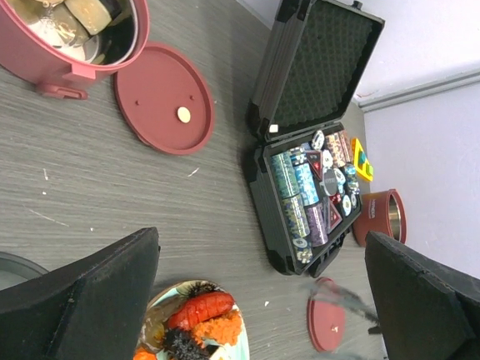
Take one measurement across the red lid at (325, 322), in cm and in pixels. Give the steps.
Real size ≈ 9.0 cm
Endpoints: (325, 302), (325, 351)
Apparent size = 351 − 302 = 49 px
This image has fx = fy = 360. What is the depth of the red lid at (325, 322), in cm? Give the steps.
Depth = focal length × real size / apparent size = 360 × 9.0 / 49 = 66.1 cm
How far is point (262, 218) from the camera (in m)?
0.568
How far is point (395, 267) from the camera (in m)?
0.112
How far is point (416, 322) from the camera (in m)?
0.097
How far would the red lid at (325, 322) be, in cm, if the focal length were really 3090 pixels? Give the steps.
Depth = focal length × real size / apparent size = 3090 × 9.0 / 49 = 567.6 cm
